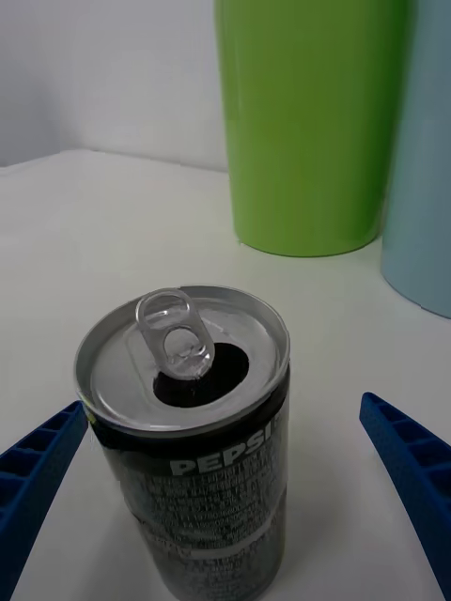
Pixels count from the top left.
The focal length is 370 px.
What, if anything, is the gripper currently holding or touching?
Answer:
The gripper is not holding or touching anything, as its two blue fingers are open on either side of the can.
Camera distance of the can at pixel (187, 423)? (in centimetres) Number only.
Answer:
7.2
What is the true 3D distance from the can at pixel (187, 423) to the spot at (110, 154)? (in centimetres) Number only.
Answer:
78.4
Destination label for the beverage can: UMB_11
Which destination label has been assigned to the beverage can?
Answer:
The beverage can has been assigned the destination label UMB_11.
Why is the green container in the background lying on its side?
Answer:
The green container is not lying on its side; it is standing upright.
Where along the depth axis is the spot at (270, 189), counting from the camera? (in centimetres) Number only.
Answer:
30.3
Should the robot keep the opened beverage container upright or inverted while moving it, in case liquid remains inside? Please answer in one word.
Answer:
Upright
